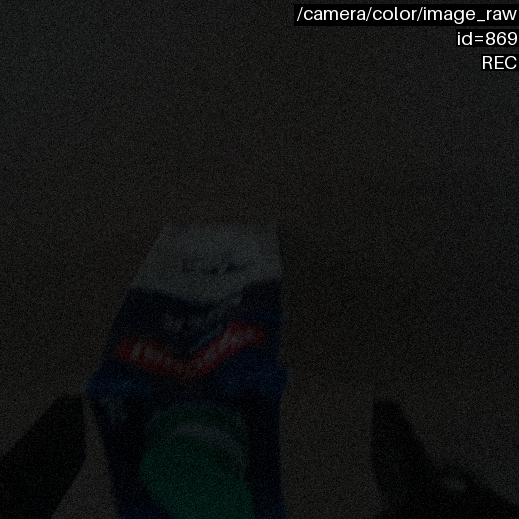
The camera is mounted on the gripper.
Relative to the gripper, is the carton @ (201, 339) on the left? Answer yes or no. yes
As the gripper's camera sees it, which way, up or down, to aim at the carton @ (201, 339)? up
